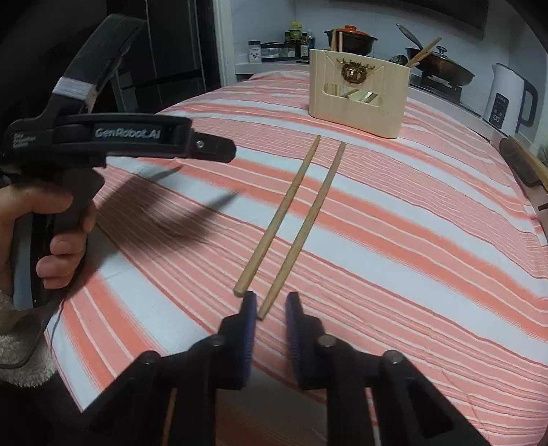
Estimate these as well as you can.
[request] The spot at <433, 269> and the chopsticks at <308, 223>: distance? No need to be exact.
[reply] Around 0.11 m, point to point.
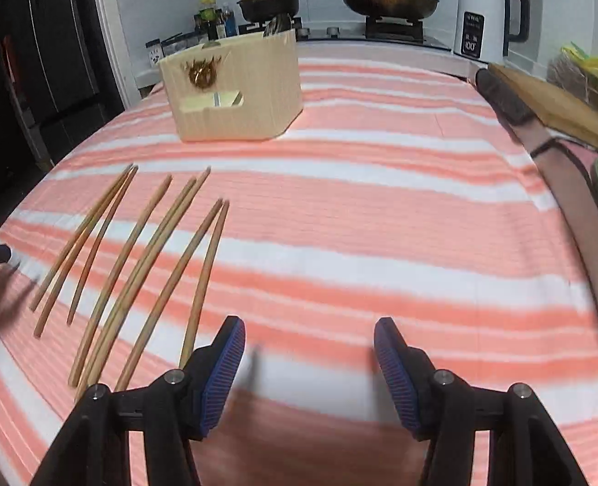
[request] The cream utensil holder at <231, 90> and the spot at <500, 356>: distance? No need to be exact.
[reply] Around 0.34 m, point to point.
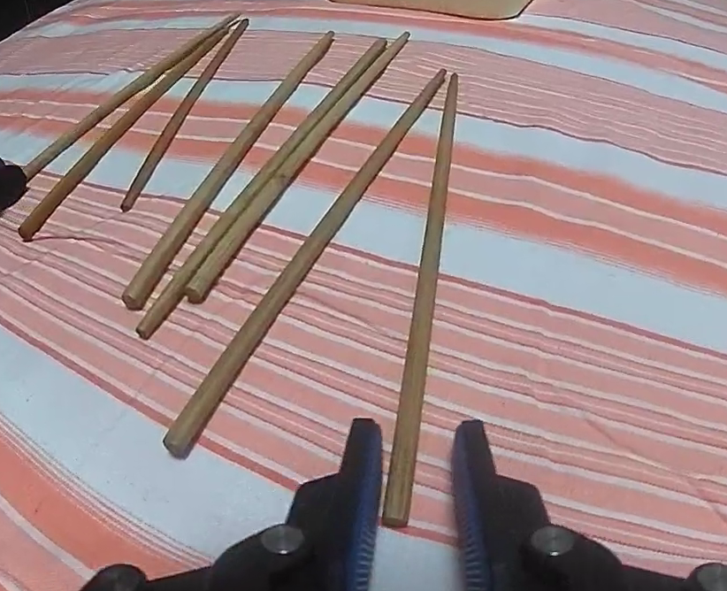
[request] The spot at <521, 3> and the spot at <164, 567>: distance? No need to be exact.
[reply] Around 0.41 m, point to point.
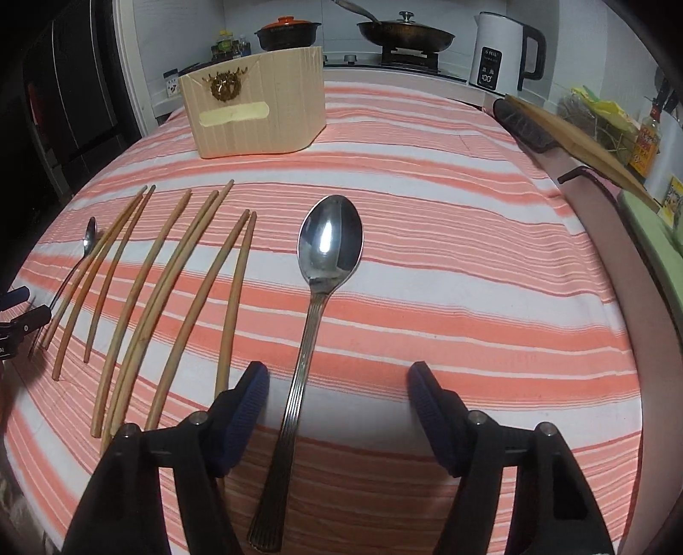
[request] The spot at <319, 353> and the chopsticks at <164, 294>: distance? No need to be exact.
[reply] Around 0.11 m, point to point.
